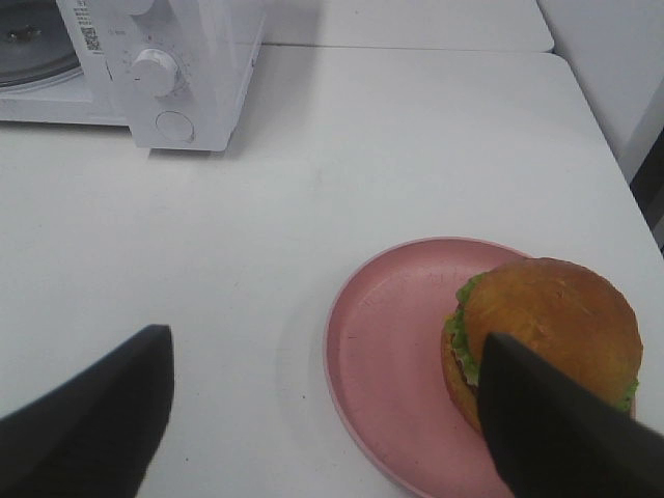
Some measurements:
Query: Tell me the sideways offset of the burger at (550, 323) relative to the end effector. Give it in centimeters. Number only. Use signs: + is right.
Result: +12.5
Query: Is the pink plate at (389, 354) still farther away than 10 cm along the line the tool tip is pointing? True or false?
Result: true
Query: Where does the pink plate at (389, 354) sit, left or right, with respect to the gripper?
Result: right
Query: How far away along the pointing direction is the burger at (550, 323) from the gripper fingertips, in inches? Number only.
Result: 5.9
